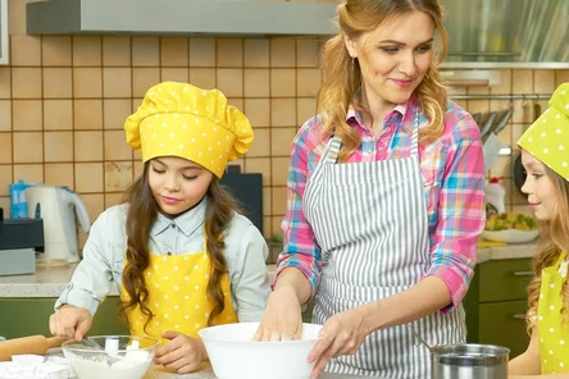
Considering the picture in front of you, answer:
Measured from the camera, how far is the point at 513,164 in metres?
5.05

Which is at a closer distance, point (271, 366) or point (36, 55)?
point (271, 366)

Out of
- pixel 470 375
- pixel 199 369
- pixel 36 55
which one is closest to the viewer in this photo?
pixel 470 375

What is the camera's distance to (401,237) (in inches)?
97.9

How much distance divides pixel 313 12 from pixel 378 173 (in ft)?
5.78

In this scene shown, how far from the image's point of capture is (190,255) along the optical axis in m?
2.70

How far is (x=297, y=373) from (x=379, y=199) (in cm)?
49

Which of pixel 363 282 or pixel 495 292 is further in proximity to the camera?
pixel 495 292

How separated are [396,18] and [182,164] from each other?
532 mm

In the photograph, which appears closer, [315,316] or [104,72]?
[315,316]

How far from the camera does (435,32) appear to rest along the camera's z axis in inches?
96.2

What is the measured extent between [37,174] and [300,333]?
2.28m

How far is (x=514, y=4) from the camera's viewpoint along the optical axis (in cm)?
456

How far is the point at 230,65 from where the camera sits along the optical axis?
4.56m

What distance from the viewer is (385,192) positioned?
2.49 m

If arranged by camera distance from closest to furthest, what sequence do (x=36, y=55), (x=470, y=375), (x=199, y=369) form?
(x=470, y=375)
(x=199, y=369)
(x=36, y=55)

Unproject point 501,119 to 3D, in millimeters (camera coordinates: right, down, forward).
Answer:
(835, -268, 4951)

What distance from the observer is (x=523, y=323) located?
4498 mm

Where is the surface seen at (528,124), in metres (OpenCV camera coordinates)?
(0.97, -0.26, 5.10)

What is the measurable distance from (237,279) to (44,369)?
580mm

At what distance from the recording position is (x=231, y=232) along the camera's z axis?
8.96ft

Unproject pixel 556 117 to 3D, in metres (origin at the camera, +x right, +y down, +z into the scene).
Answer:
(0.49, -0.13, 2.32)

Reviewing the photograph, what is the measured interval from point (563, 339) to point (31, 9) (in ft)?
7.92
